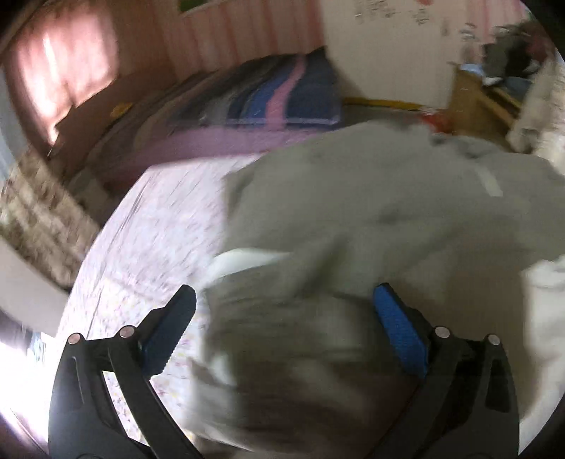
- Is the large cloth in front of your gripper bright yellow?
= No, the large cloth is a dull grey-green.
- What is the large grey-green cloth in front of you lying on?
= It is lying on a pale sheet with a small floral print.
- closer one? the pink flowered bed sheet @ x=148, y=230 / the large grey-green garment @ x=353, y=198
= large grey-green garment
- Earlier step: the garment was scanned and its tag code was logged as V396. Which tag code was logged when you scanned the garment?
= The tag code logged was V396.
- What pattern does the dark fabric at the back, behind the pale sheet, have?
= Wide coloured stripes
- Distance, the pink flowered bed sheet @ x=148, y=230 to the point at x=148, y=91 (millimetres)? Leave out the unit.
= 2951
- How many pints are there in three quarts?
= There are six pints in three quarts.
- I need to know which is nearer the camera, the point at x=169, y=246 or the point at x=366, y=105.
= point at x=169, y=246
